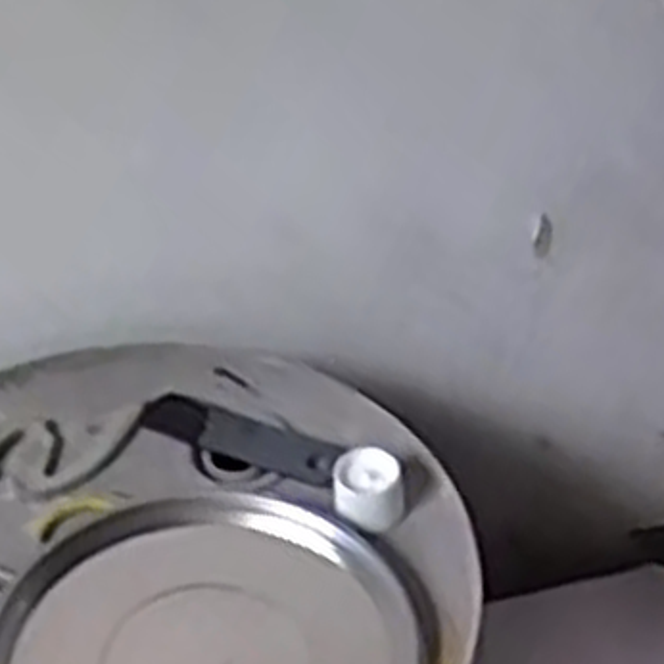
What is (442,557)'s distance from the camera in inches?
20.07

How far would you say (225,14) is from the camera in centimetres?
55.5

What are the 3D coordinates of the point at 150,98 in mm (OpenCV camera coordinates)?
(-72, -92, 574)

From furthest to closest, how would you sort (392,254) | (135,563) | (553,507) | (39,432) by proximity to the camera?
(553,507), (392,254), (39,432), (135,563)

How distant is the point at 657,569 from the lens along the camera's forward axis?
0.712 meters

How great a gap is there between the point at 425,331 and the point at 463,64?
0.466 ft

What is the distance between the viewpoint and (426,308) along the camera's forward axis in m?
0.655

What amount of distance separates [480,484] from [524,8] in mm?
268

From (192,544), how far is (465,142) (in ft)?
0.683

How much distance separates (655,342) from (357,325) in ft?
0.505

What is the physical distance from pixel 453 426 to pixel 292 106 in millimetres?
193

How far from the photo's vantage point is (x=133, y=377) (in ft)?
1.941

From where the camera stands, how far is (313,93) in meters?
0.577

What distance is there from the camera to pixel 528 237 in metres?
0.634

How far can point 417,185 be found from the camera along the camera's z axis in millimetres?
612

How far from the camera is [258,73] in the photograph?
1.874ft

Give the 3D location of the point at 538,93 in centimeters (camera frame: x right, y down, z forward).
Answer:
(8.3, -9.5, 57.4)

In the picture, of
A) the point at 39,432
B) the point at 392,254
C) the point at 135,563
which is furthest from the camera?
the point at 392,254

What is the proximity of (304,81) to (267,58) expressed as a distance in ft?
0.056

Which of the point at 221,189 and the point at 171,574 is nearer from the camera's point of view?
the point at 171,574

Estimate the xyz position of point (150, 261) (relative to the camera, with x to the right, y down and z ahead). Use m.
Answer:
(-0.078, -0.030, 0.613)

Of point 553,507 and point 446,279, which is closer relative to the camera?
point 446,279

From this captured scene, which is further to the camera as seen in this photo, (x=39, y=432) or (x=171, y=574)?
(x=39, y=432)
